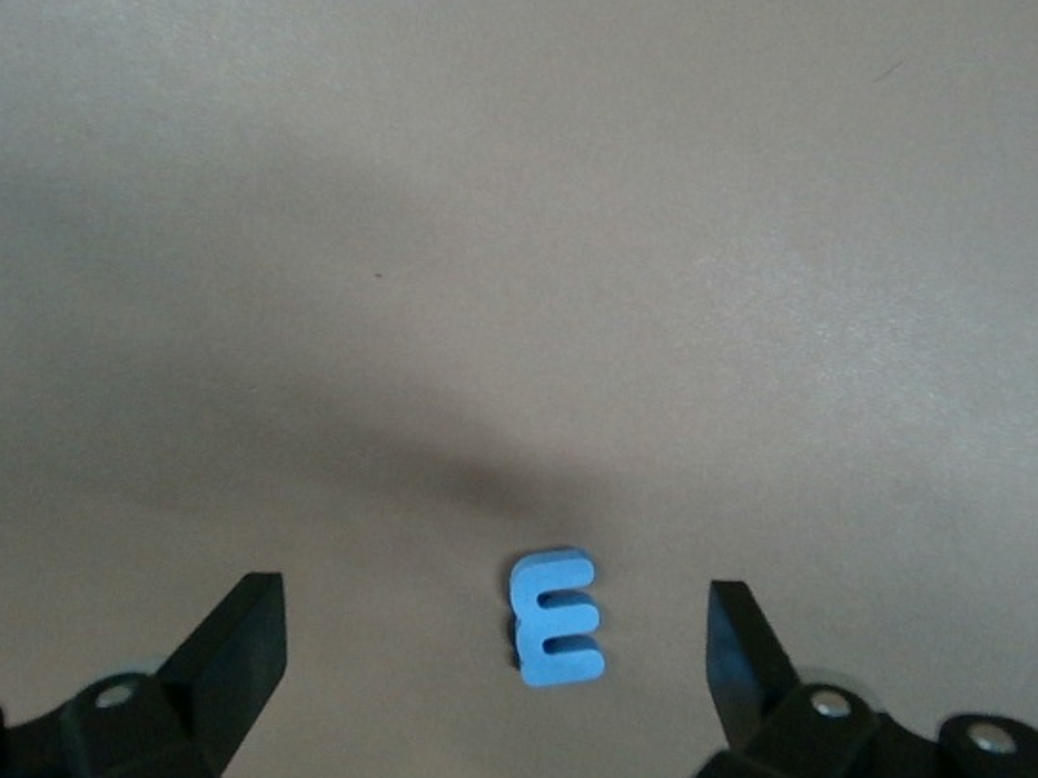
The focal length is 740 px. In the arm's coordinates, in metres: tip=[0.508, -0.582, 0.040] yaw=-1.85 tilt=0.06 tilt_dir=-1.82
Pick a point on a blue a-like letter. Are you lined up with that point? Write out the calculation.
Blue a-like letter: at (558, 616)
Spot straight below the gripper: (497, 540)
Error right in the image ≈ 0.016 m
Error up in the image ≈ -0.020 m
Image right, in the arm's axes = (cos(yaw), sin(yaw)) = (cos(-1.85), sin(-1.85)) = (-0.276, -0.961)
Image up, in the arm's axes = (-sin(yaw), cos(yaw)) = (0.961, -0.276)
Move = error right × image right + error up × image up = 0.016 × (-0.276, -0.961) + (-0.020) × (0.961, -0.276) = (-0.024, -0.010) m
Goal = tip + move = (0.508, -0.582) + (-0.024, -0.010) = (0.484, -0.592) m
Distance to move = √((-0.024)² + (-0.010)²) = 0.026 m
Lined up (within 0.02 m)? 0.026 ≥ 0.02, so no
